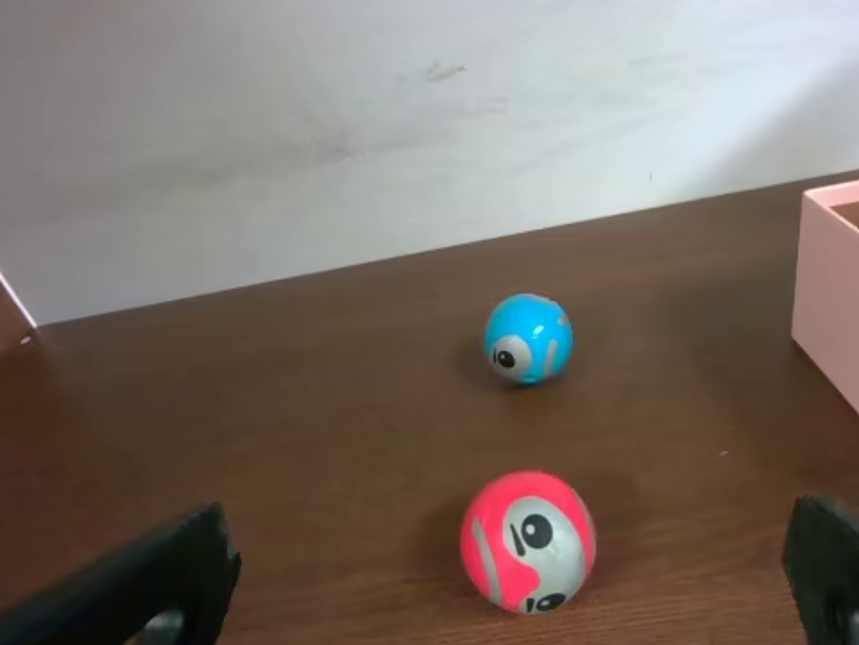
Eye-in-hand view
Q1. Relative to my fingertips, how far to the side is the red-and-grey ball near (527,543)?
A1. 0.5 centimeters right to line up with the red-and-grey ball near (527,543).

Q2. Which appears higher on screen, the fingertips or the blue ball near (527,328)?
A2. The blue ball near (527,328) is higher in the 2D image.

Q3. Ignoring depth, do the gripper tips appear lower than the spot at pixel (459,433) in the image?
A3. Yes.

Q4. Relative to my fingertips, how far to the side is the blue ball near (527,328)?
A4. 0.7 centimeters right to line up with the blue ball near (527,328).

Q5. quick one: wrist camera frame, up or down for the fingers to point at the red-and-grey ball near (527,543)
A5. Go down to aim at the red-and-grey ball near (527,543).

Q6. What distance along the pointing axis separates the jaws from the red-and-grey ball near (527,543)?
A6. 9.5 centimeters ahead.

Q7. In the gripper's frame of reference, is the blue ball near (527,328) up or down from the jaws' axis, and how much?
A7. For the arm to point straight at the blue ball near (527,328), its up/down shift in the gripper frame is 9.3 centimeters down.

